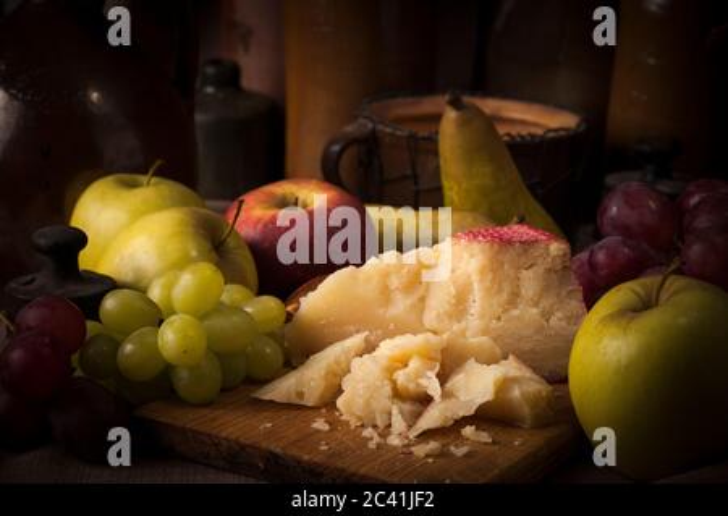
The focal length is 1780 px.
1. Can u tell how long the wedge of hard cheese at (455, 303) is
It comes to about 13.1 centimetres.
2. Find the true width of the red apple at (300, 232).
It measures about 6.8 centimetres.
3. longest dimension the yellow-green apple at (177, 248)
I'd put the yellow-green apple at (177, 248) at 6.9 centimetres.
